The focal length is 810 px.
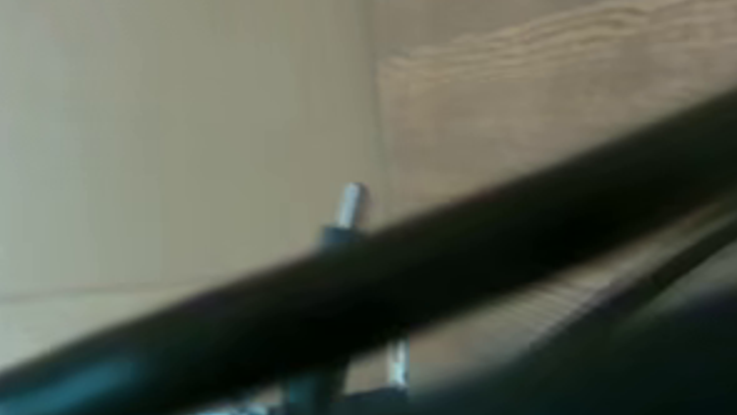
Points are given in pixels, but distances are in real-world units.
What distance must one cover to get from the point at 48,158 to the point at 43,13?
0.485 feet

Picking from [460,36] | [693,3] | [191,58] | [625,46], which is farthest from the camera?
[191,58]

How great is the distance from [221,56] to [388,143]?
20.6cm

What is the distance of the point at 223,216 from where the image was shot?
88.3 cm

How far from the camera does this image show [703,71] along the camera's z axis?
38.5 cm

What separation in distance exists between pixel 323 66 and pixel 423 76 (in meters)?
0.17

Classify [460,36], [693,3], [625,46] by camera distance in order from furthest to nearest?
[460,36], [625,46], [693,3]

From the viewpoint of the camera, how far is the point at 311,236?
0.91 m

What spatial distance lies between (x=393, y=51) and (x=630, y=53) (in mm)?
426

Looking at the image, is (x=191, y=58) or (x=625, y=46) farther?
(x=191, y=58)

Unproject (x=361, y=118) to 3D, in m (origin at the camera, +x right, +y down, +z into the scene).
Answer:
(-0.009, -0.101, 0.917)

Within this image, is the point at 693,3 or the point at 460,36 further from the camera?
the point at 460,36

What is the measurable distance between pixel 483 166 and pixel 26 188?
0.47 meters

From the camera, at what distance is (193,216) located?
87.4 centimetres

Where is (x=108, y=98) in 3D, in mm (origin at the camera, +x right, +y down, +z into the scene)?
(-271, -114, 839)

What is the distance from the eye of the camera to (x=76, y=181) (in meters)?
0.84

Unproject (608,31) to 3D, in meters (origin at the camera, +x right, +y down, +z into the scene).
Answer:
(0.136, -0.100, 0.458)

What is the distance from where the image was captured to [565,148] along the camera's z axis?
0.52 m

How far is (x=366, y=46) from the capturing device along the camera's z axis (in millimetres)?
912

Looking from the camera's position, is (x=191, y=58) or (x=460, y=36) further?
(x=191, y=58)

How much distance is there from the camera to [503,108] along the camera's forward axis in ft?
1.97

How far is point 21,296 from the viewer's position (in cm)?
83.2

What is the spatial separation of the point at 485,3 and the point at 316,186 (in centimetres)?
35.8
